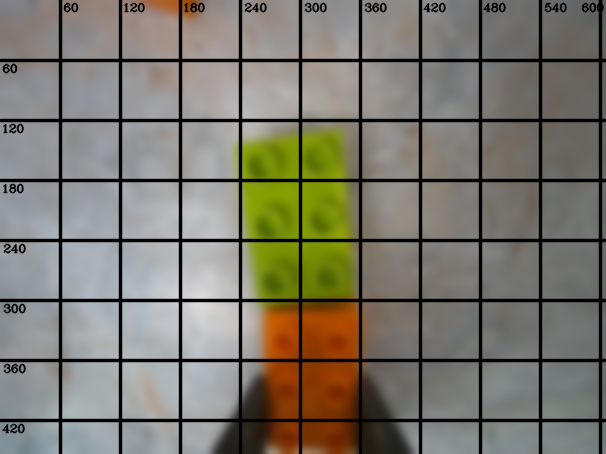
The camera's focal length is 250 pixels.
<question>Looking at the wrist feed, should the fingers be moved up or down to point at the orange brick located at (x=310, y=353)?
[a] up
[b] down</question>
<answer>a</answer>
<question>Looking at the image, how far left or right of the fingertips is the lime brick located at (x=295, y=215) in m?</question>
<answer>Left 0.004 meters.</answer>
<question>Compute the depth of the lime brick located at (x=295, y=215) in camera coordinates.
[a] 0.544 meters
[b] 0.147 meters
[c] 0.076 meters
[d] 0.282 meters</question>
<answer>c</answer>
